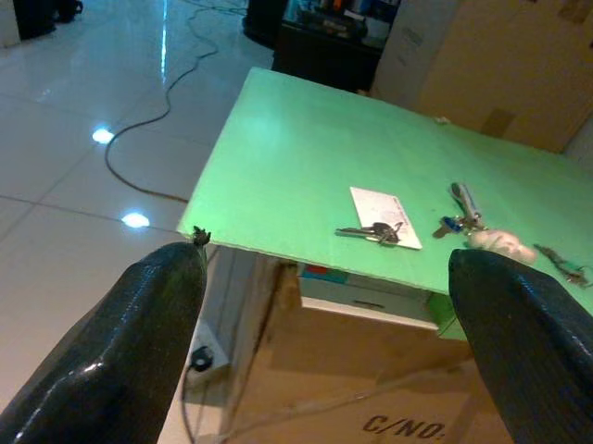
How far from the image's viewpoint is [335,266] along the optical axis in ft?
0.889

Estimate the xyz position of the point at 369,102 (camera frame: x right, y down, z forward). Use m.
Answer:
(0.119, -0.212, 0.660)

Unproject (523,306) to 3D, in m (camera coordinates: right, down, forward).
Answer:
(0.042, 0.016, 0.070)

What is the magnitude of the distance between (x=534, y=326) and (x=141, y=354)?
0.226ft

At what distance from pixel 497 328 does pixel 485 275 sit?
12 mm

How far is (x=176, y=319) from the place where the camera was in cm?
8.0

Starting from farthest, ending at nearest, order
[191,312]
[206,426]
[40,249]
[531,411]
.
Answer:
[40,249], [206,426], [191,312], [531,411]

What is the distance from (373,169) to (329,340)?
195mm

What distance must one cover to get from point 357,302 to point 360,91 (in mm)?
815

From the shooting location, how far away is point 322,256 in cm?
27.5

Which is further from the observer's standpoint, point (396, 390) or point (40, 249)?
point (40, 249)

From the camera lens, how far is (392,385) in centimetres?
44.4

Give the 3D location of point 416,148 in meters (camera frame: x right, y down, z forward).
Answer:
(0.163, -0.105, 0.534)

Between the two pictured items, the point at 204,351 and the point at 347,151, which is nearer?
the point at 347,151

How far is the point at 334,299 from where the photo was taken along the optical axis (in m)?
0.311

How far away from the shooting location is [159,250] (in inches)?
3.48

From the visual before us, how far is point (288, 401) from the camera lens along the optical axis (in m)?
0.472

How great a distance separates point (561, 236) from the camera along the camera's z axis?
1.404 feet

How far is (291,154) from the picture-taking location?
0.405m

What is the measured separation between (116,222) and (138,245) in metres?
0.104

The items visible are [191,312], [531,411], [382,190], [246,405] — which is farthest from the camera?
[246,405]

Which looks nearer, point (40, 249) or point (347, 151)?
point (347, 151)

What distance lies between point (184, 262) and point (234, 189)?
23.8 cm
